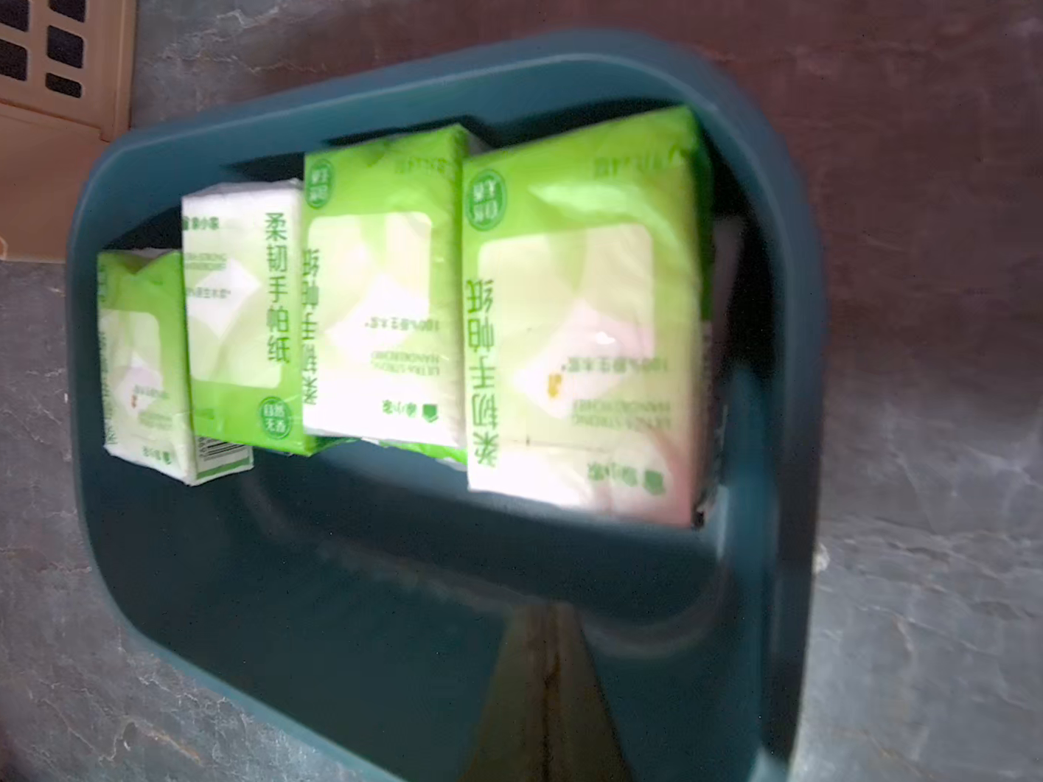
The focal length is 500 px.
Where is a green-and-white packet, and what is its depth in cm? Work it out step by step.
Pixel: (148, 435)
Edges: (107, 251), (190, 484)
Size in pixels = sqrt((190 - 107)**2 + (484 - 251)**2) = 247 px
True size ~ 8.3 cm
Depth = focal length * true size / size in pixels = 500 * 8.3 / 247 = 16.8 cm
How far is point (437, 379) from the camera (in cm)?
12.0
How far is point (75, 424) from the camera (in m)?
0.186
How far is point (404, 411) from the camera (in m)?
0.124
